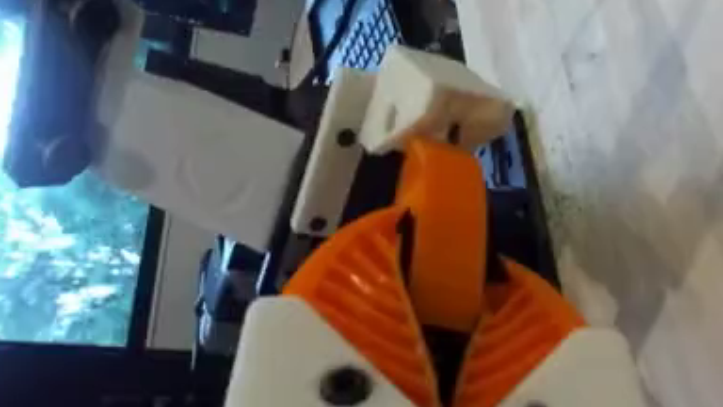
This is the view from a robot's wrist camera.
depth of the spot at (x=501, y=276)
(1) 18 centimetres (2) 35 centimetres (3) 70 centimetres
Answer:
1
Does the spot at (x=537, y=238) sit beyond the 80 centimetres mark from the camera?
(1) No (2) Yes
Answer:
1
the depth at the spot at (x=128, y=166)?
(1) 32 centimetres (2) 45 centimetres (3) 93 centimetres (4) 65 centimetres
Answer:
1
Which is nearer to us in this shot, the spot at (x=145, y=83) or the spot at (x=641, y=249)?
(1) the spot at (x=145, y=83) (2) the spot at (x=641, y=249)
Answer:
1
Looking at this photo, what's the depth of the spot at (x=479, y=257)?
(1) 8 centimetres (2) 18 centimetres (3) 6 centimetres (4) 12 centimetres
Answer:
2
